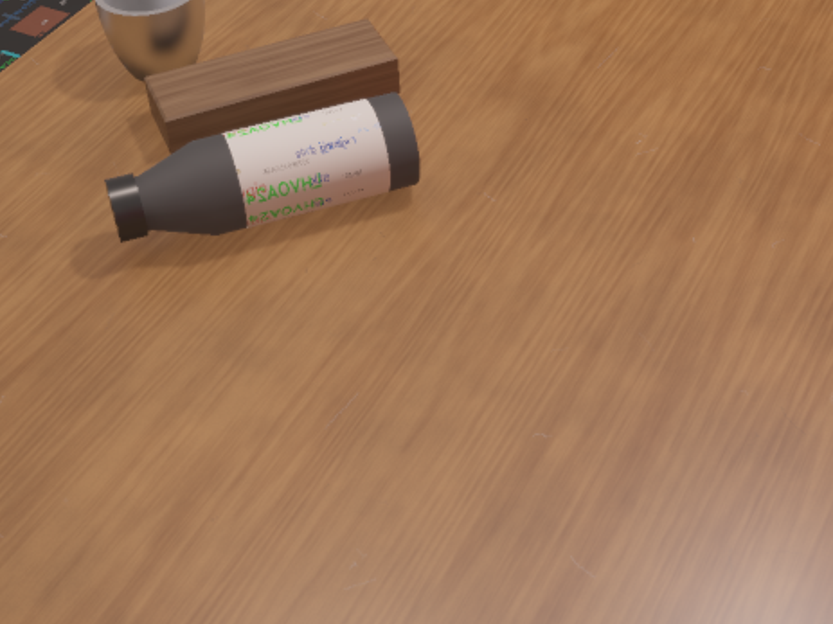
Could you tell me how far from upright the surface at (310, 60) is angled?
90°
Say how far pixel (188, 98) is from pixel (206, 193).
0.09 m
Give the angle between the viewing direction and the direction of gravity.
46°
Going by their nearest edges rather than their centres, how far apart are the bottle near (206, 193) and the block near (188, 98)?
0.04 m
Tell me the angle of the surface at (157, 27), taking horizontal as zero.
87°
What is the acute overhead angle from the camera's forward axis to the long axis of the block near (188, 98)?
70°
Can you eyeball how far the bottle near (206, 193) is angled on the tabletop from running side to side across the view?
19°
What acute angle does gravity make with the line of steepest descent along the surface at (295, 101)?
0°
